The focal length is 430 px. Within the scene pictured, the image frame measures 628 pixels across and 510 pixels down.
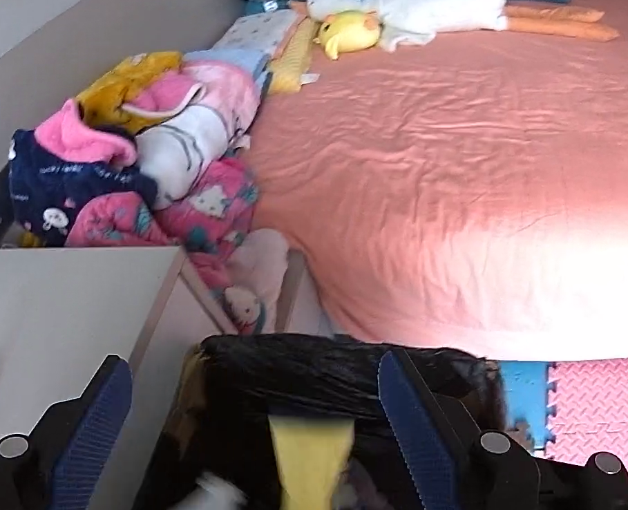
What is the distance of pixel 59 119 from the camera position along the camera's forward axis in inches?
22.72

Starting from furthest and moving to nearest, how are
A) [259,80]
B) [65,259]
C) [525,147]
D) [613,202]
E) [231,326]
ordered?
[259,80], [525,147], [613,202], [231,326], [65,259]

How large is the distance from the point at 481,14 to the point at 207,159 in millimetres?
1036

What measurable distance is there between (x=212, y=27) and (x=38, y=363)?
4.700 feet

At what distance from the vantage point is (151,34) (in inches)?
41.78

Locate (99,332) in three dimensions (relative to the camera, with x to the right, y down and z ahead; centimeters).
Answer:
(-20.3, 7.5, 36.4)

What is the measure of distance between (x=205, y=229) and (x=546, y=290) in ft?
2.12

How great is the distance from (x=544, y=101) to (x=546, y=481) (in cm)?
106.9

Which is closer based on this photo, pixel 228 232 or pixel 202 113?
pixel 228 232

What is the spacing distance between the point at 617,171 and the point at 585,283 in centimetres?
25.1

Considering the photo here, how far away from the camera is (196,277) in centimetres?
44.9

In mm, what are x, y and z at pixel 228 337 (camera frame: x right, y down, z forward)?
(-89, 88, 436)

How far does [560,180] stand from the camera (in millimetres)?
735

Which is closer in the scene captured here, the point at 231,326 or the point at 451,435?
the point at 451,435

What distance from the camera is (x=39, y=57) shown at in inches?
27.24

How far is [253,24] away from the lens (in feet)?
4.60

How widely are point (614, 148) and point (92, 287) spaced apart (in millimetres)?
1005

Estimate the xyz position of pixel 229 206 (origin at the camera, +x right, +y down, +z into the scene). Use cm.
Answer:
(-15.3, -8.8, 75.4)

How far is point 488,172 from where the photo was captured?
0.80 metres

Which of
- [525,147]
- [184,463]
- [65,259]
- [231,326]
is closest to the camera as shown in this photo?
[184,463]

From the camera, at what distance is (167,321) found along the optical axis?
0.40 meters

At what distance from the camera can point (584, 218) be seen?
2.202 ft

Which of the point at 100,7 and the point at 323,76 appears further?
the point at 323,76
